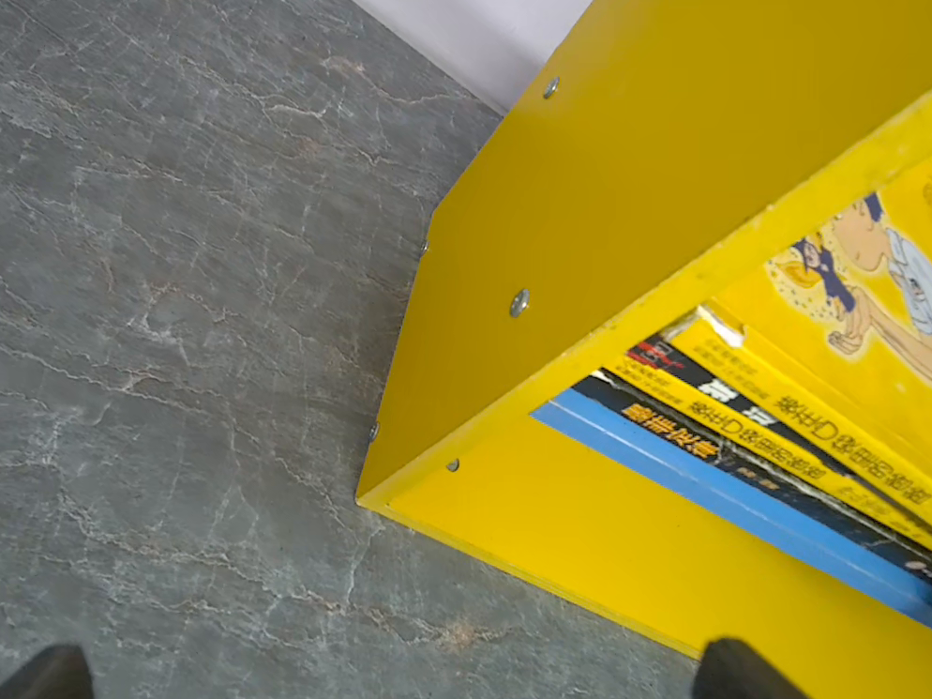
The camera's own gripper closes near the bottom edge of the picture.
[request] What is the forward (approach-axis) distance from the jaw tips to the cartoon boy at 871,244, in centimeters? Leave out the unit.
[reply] 14.9
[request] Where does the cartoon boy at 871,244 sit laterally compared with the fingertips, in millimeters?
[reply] right 175
